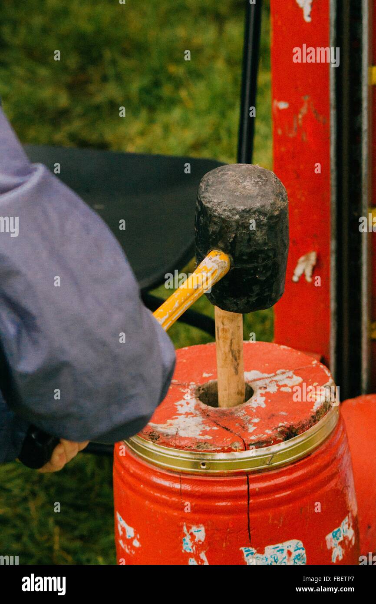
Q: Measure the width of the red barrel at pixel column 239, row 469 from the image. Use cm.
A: Measured across, the red barrel at pixel column 239, row 469 comes to 23.2 centimetres.
